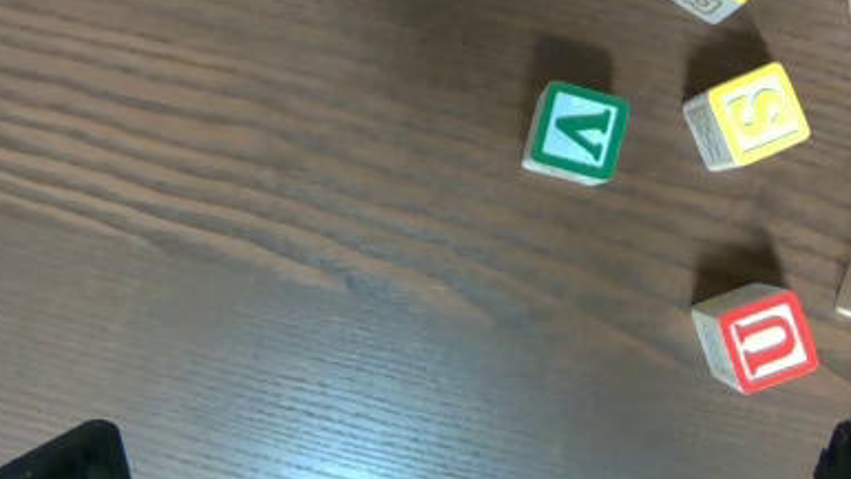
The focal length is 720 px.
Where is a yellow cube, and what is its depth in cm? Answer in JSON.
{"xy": [743, 118], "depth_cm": 25.9}
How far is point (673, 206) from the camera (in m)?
0.288
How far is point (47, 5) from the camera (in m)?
0.285
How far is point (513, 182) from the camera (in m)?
0.287
